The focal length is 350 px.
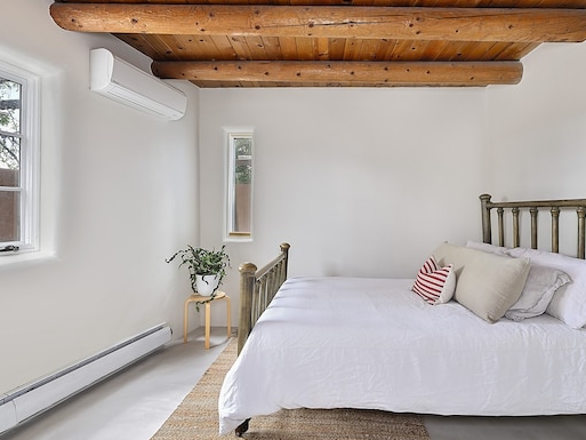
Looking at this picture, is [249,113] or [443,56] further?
[249,113]

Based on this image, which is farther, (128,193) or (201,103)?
(201,103)

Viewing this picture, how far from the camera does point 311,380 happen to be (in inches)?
66.6

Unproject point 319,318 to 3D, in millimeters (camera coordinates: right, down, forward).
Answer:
(143, 528, 1892)

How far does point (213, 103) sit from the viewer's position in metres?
3.60

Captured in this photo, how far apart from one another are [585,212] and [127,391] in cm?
301

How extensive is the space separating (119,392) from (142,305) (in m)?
0.67

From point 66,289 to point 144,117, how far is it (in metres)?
1.43

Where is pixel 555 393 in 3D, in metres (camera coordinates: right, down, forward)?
(1.26, 0.83, 1.65)

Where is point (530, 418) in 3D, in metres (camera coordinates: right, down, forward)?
(1.38, 1.15, 2.02)

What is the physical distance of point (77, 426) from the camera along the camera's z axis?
1978 mm

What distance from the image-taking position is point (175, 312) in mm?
3280

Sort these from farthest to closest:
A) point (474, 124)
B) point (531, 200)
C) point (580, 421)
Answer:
1. point (474, 124)
2. point (531, 200)
3. point (580, 421)

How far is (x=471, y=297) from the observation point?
6.52 ft

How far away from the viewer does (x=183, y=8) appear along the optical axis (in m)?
2.11

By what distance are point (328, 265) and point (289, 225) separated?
1.84 ft

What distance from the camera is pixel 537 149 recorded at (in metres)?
2.61

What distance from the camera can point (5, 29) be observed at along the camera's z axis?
1.84 metres

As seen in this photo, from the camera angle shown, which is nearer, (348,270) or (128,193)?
(128,193)

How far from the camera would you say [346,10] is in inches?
81.9

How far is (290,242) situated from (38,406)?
2.24 metres

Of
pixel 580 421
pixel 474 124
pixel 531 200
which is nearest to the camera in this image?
pixel 580 421

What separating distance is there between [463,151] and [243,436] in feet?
9.92
